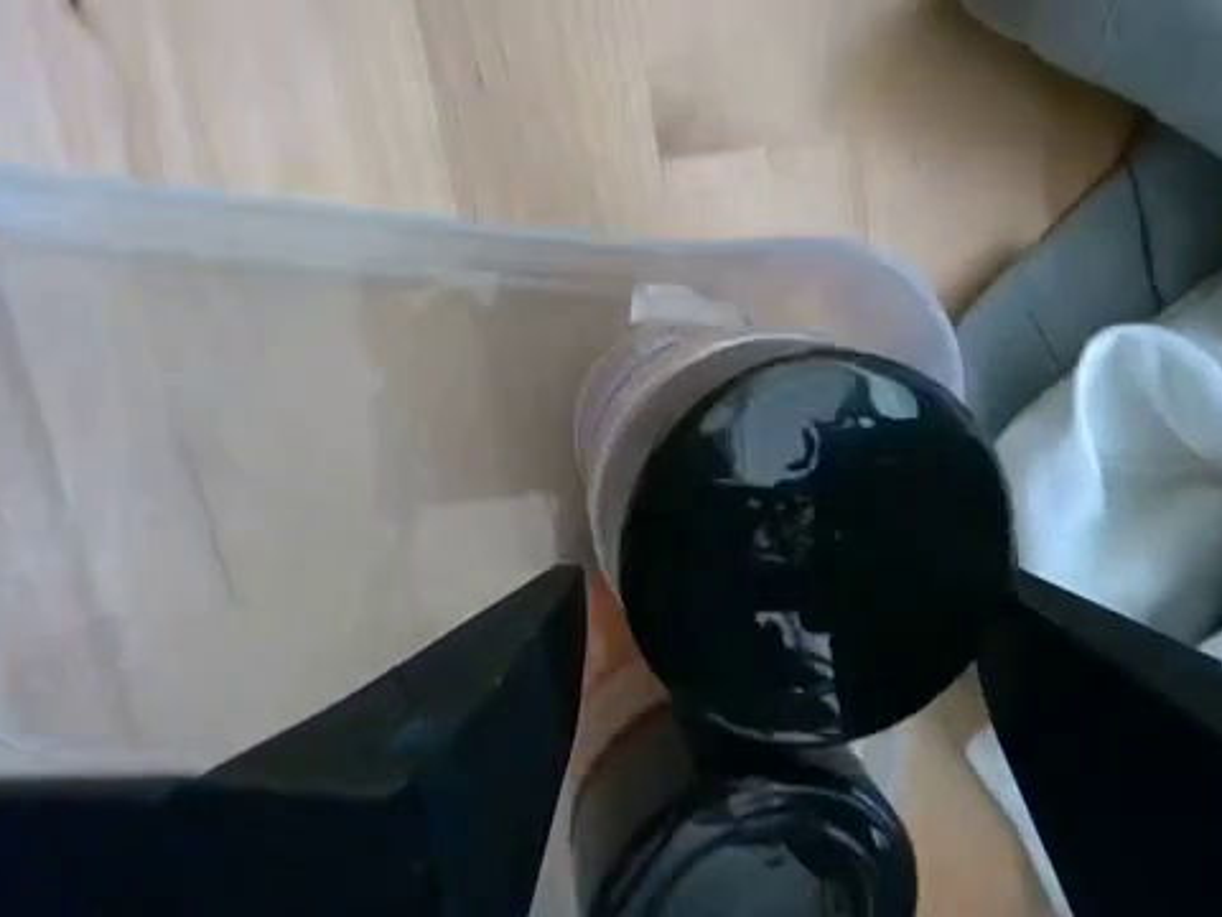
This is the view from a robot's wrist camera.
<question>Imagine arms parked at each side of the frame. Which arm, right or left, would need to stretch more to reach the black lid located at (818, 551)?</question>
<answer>left</answer>
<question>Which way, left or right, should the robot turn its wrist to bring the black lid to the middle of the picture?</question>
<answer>right</answer>
